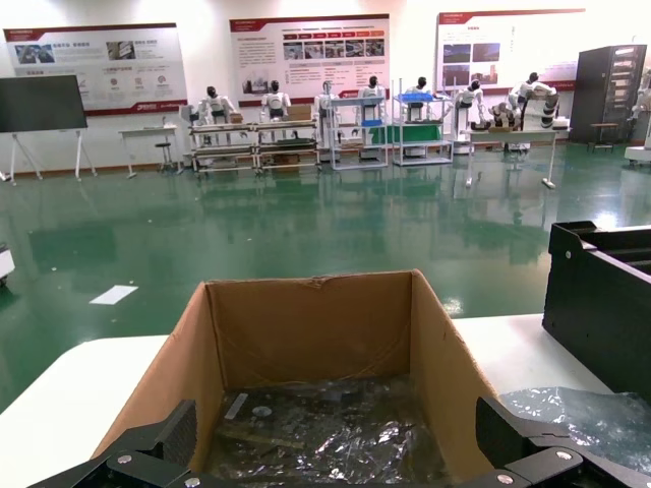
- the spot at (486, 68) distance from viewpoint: 696.4 centimeters
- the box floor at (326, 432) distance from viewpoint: 41.1 centimeters
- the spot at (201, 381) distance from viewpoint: 40.5 centimeters
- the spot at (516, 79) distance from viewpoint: 703.9 centimeters
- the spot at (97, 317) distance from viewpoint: 246.4 centimeters
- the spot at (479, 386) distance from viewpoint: 27.1 centimeters
